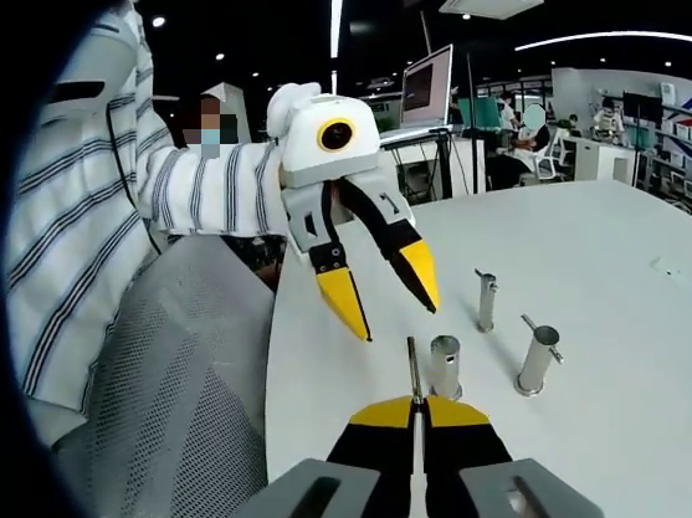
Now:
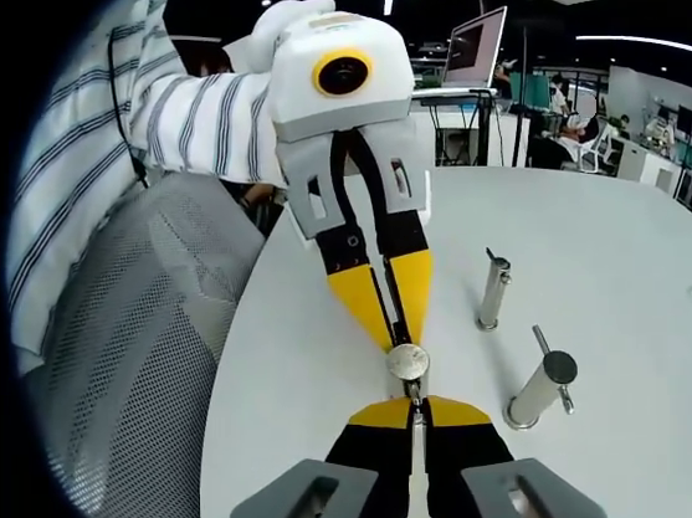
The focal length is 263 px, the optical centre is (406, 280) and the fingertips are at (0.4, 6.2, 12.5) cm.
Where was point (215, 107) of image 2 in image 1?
[220, 175]
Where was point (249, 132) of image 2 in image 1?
[255, 192]
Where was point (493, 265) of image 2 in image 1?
[483, 280]
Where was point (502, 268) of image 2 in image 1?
[490, 281]
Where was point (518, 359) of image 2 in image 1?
[515, 347]
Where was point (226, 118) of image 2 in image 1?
[233, 183]
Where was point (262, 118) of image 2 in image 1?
[266, 179]
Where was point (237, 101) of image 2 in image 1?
[241, 168]
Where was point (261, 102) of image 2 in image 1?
[263, 167]
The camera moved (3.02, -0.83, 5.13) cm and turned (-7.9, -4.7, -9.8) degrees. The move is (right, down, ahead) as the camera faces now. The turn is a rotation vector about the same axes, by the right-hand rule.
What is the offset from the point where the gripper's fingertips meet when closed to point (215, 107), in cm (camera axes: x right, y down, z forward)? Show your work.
In image 1: (220, 175)
Lens distortion: too large to triangulate
Depth by eye ≈ 14.1 cm
Right of the camera ≈ -16.3 cm
Down from the camera ≈ -14.8 cm
From the fingertips = (right, down, depth) - fingertips = (-16.3, -14.8, 14.1) - (0.4, 6.2, 12.5) = (-16.7, -21.0, 1.6) cm
If I closed now, would that point be between the fingertips? no
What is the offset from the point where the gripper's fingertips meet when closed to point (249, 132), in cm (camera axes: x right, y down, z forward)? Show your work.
In image 1: (255, 192)
Lens distortion: too large to triangulate
Depth by eye ≈ 15.9 cm
Right of the camera ≈ -12.7 cm
Down from the camera ≈ -12.0 cm
From the fingertips = (right, down, depth) - fingertips = (-12.7, -12.0, 15.9) - (0.4, 6.2, 12.5) = (-13.1, -18.2, 3.4) cm
If I closed now, would that point be between the fingertips? no
